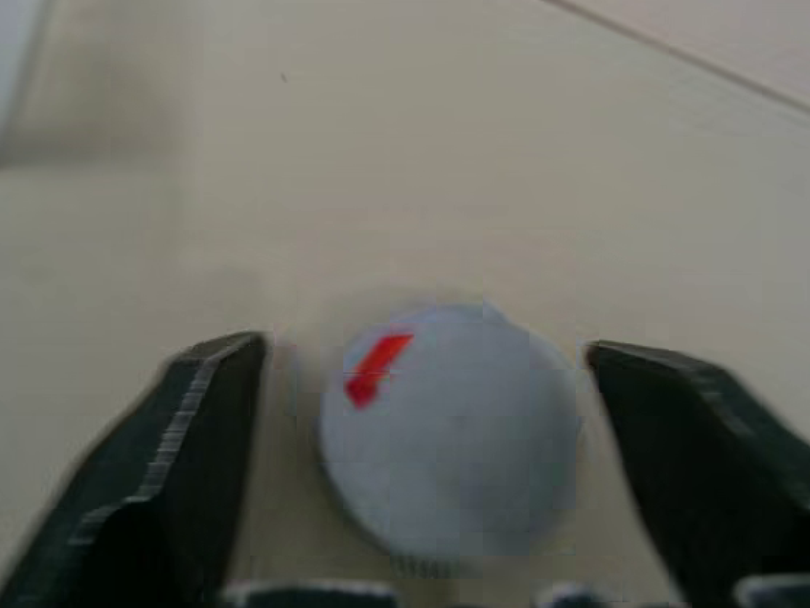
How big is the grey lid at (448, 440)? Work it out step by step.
Actual span ≈ 4.3 cm
Edges: (448, 304), (448, 562)
Span in the image = 562 - 304 = 258 px
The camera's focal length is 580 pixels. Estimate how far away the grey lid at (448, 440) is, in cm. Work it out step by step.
Distance from the camera = focal length × actual span / span in the image = 580 × 4.3 / 258 = 9.7 cm
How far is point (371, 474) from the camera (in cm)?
9.0
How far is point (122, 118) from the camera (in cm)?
13.4
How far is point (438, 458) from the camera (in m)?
0.09
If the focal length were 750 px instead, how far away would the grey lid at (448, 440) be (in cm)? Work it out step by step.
Distance from the camera = focal length × actual span / span in the image = 750 × 4.3 / 258 = 12.5 cm
